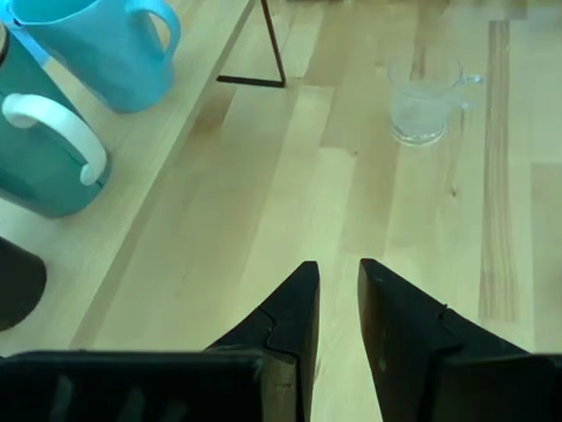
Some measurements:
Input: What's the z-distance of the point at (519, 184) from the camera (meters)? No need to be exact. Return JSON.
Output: {"value_m": 0.40}
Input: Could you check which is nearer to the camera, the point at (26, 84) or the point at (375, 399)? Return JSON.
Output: {"value": "point at (26, 84)"}
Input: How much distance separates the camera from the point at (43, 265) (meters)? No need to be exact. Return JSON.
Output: {"value_m": 0.28}
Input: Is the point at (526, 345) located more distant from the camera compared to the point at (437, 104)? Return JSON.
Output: {"value": false}
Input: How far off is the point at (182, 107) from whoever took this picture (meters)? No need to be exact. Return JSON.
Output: {"value_m": 0.34}
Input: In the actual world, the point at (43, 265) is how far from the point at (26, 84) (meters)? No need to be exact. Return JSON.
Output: {"value_m": 0.13}
